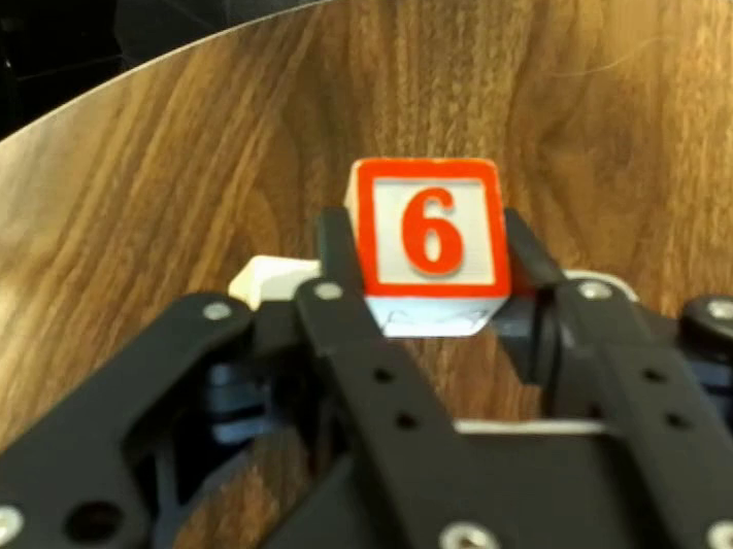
1. Would the numbered block at (424, 202) make it through a 1 cm-wide passage?
no
2. Checking: how far is the numbered block at (424, 202) from my camera right now (centimeters)? Use a full sentence.
From the lens, the numbered block at (424, 202) is about 15.2 cm away.
